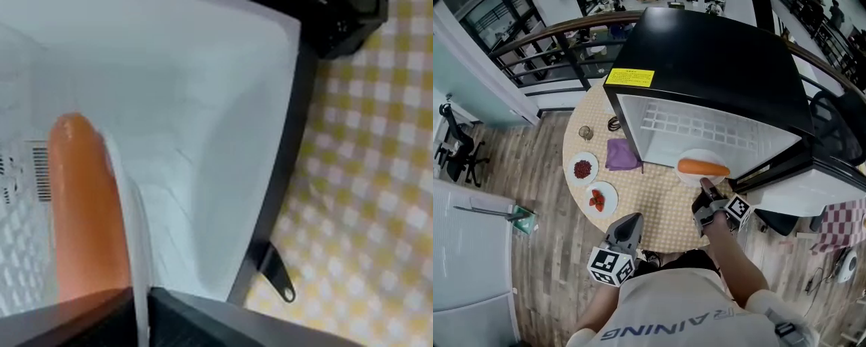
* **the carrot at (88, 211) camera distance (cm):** 9
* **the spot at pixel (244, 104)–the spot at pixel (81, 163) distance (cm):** 12
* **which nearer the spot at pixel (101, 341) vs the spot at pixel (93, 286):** spot at pixel (101, 341)
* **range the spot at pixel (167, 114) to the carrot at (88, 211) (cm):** 23
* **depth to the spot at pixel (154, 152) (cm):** 31
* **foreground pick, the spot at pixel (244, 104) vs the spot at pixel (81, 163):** spot at pixel (81, 163)
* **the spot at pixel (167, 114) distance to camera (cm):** 29
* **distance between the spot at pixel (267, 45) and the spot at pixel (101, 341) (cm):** 16
